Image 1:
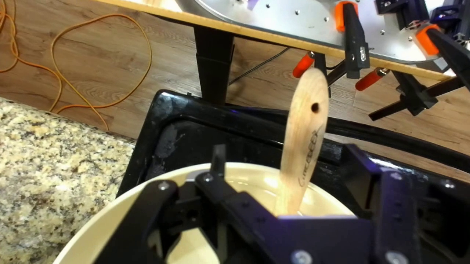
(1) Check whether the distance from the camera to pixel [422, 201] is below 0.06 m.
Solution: No.
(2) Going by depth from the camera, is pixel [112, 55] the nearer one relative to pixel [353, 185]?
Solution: No.
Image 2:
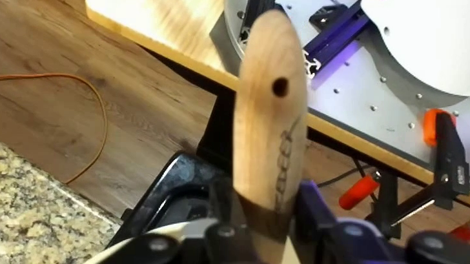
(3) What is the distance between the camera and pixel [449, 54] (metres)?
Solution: 0.465 m.
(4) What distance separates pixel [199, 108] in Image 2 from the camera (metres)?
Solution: 1.543 m.
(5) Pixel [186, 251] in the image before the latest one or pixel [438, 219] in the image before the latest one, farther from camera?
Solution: Pixel [186, 251] in the image before the latest one.
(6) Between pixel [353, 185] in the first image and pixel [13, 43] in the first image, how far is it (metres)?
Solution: 1.560 m.
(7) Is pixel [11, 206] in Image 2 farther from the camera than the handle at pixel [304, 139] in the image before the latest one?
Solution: Yes.
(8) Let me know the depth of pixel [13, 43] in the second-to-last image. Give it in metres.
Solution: 1.207 m.
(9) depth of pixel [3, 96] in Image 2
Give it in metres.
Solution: 1.383 m.
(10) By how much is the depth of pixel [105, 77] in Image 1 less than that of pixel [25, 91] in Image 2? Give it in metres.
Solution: 0.184 m.
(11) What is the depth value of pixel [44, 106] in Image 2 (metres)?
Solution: 1.400 m.
